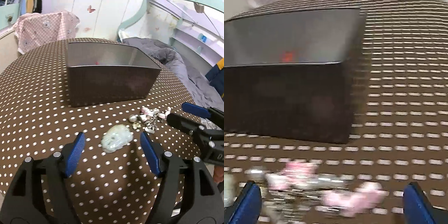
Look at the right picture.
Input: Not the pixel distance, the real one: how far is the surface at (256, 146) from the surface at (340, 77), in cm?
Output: 9.4
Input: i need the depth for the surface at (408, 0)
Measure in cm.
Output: 37.9
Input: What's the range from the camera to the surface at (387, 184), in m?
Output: 0.156
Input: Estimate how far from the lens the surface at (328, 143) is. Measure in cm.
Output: 18.7
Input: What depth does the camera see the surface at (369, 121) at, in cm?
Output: 19.8
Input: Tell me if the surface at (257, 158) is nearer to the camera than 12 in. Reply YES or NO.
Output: YES.
